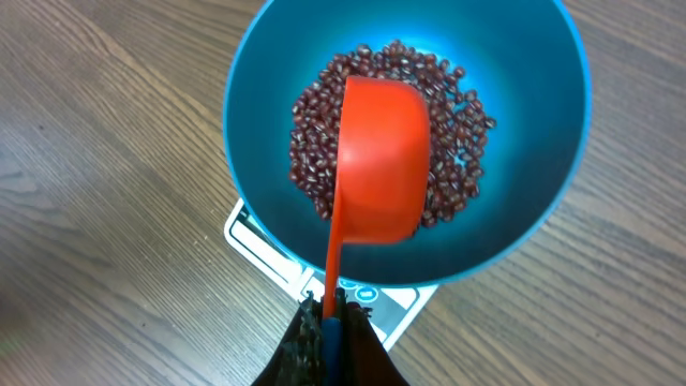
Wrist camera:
Query: Is the blue bowl at (536, 107) nearer the camera than point (662, 71), or is it the reverse? Reply in plain English.
Result: Comparing how far the blue bowl at (536, 107) and point (662, 71) are from the camera, the nearer is the blue bowl at (536, 107).
Query: Is the orange-red scoop at (381, 161) or the beans at (310, 139) the nearer one? Reply in plain English.
Result: Looking at the orange-red scoop at (381, 161) and the beans at (310, 139), the camera sits closer to the orange-red scoop.
Query: At what distance from the camera does point (649, 29) appear, in mm? A rough figure will do. Reply in plain English.
Result: Judging by eye, point (649, 29) is 228 mm from the camera.
Query: Please estimate how far the beans at (310, 139) lies from point (241, 247). I need it in mm. A rough figure will do. Reply in plain English.
Result: Point (241, 247) lies at a distance from the beans at (310, 139) of about 107 mm.
Query: How far away does point (561, 34) sit from the point where this was shot, in mm? A rough figure will do. Reply in plain English.
Result: In this image, the depth of point (561, 34) is roughly 146 mm.
Query: Depth of point (193, 157) from the viewer, in mm? A rough figure will do. Reply in plain English.
Result: Point (193, 157) appears at a camera distance of 299 mm.
Query: Give me the depth of point (152, 145). I need it in mm. A rough figure will do. Reply in plain English.
Result: Along the camera's viewing axis, point (152, 145) is 310 mm out.
Query: Point (241, 247) — depth, in mm? A rough figure will do. Reply in plain English.
Result: Point (241, 247) appears at a camera distance of 267 mm.
